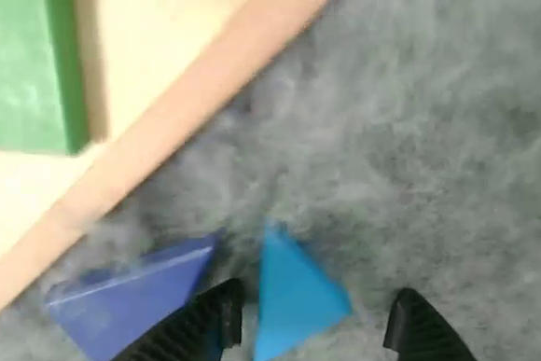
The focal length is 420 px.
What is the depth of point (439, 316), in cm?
10.3
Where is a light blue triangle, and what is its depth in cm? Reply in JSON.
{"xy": [293, 295], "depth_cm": 10.8}
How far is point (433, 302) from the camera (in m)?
0.117
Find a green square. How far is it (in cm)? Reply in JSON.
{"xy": [12, 76], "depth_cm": 8.5}
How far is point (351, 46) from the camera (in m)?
0.086
